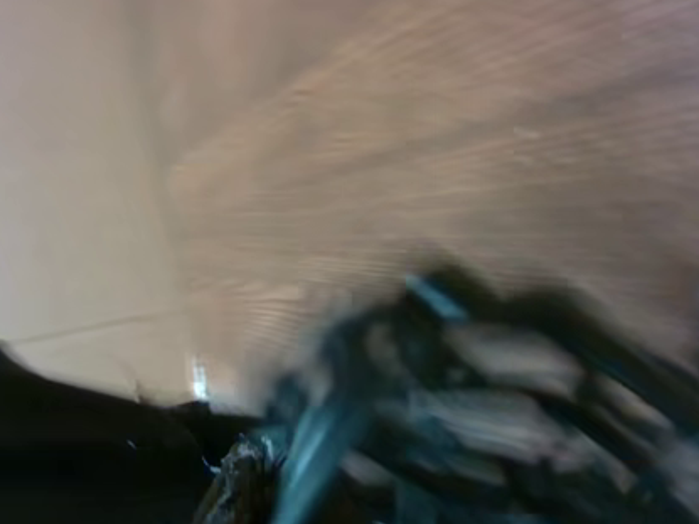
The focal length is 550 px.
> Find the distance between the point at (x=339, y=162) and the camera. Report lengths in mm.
375 mm
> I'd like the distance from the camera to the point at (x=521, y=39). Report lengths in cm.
23.4 cm
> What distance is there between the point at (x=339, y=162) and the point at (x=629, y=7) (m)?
0.207 m
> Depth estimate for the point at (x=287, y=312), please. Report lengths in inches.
19.7 in
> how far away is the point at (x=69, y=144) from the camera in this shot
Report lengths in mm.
778 mm
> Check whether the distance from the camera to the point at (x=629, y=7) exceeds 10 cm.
Yes
